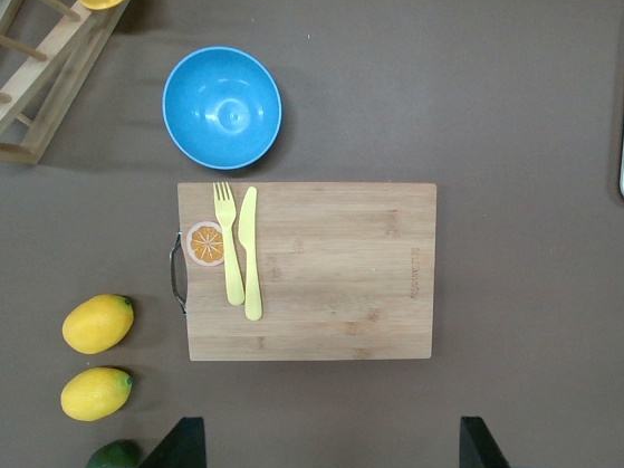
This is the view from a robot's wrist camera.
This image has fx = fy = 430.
From the hand camera's perspective, the wooden cutting board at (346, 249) is offset from the gripper centerline by 4.4 centimetres up.
Along the tool axis, the wooden cutting board sits beyond the tool tip by 40.3 centimetres.
